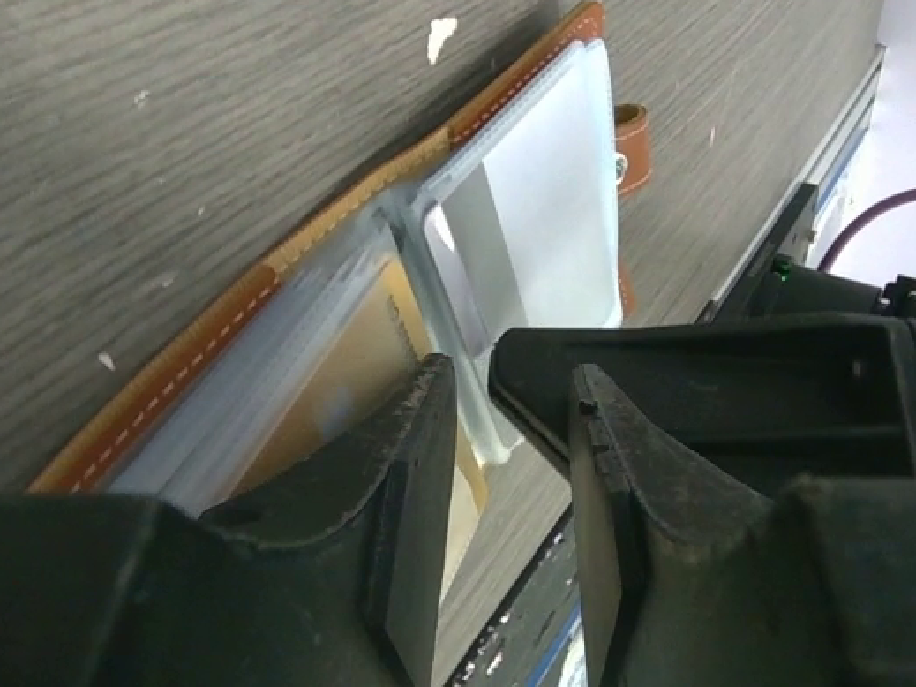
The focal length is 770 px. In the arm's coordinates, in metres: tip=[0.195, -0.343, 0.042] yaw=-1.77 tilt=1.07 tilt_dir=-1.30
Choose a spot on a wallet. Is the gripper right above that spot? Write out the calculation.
Wallet: at (461, 251)
Going straight down, the gripper lands at: (398, 332)
Gap right in the image ≈ 0.004 m
Gap up in the image ≈ 0.021 m
Image right, in the arm's axes = (cos(yaw), sin(yaw)) = (cos(-1.77), sin(-1.77)) = (-0.198, -0.980)
Image up, in the arm's axes = (-sin(yaw), cos(yaw)) = (0.980, -0.198)
Move = gap right · image right + gap up · image up = 0.004 · (-0.198, -0.980) + 0.021 · (0.980, -0.198) = (0.020, -0.008) m
Goal = tip + move = (0.195, -0.343) + (0.020, -0.008) = (0.215, -0.351) m
Distance to move = √(0.020² + (-0.008)²) = 0.022 m
Lined up (within 0.02 m)? 0.022 ≥ 0.02, so no
